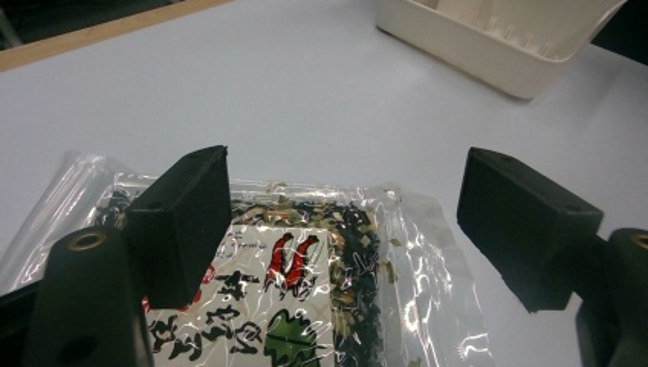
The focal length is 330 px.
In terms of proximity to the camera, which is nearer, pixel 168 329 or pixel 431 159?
pixel 168 329

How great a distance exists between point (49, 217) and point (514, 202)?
9.76 inches

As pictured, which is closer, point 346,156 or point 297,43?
point 346,156

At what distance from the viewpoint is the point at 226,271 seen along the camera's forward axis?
183 millimetres

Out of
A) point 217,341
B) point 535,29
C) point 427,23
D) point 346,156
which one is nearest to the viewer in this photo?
point 217,341

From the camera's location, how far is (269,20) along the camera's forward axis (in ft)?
1.343

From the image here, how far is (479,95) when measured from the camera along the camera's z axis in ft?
1.149

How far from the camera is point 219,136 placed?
0.888ft

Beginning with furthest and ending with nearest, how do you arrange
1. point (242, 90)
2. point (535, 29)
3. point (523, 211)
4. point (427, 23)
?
point (535, 29) → point (427, 23) → point (242, 90) → point (523, 211)

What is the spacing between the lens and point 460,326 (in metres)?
0.191

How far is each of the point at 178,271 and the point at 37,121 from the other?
27.8 centimetres

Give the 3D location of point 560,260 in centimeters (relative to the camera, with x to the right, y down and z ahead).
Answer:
(5.4, 1.8, 7.4)

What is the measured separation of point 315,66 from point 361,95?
0.065m

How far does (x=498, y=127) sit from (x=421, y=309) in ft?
0.696

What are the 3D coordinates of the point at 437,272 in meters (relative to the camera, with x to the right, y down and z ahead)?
(0.074, 0.058, 0.210)

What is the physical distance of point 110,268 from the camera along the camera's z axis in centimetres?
6.2

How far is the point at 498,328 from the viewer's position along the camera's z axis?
0.193 metres

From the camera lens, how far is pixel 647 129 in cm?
34.1

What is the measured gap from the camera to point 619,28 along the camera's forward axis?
467 millimetres

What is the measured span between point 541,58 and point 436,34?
0.108m

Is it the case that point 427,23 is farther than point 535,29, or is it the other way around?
point 535,29

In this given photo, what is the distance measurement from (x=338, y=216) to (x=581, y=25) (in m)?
0.382

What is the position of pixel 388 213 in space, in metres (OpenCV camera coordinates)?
(0.046, 0.021, 0.230)
